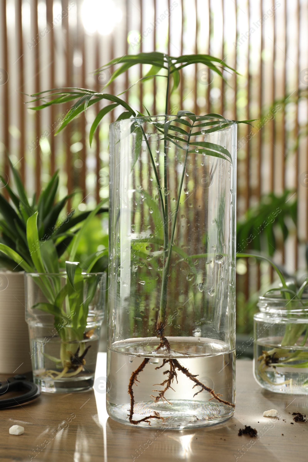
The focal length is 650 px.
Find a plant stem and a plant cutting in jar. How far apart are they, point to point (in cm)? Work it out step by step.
Plant stem: at (168, 260), depth: about 61.1 cm
Plant cutting in jar: at (186, 143), depth: about 61.3 cm
Gap across the image: about 11.1 cm
Depth gap = 61.3 - 61.1 = 0.2 cm
Distance = sqrt(gap across the image^2 + depth gap^2) = sqrt(11.1^2 + 0.2^2) = 11.1 cm
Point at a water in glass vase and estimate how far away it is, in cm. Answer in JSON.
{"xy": [172, 379], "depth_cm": 59.7}
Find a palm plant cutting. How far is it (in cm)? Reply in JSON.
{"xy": [168, 252], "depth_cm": 61.0}
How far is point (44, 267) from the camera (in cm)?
76.8
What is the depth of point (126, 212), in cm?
62.6
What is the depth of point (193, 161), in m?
0.61
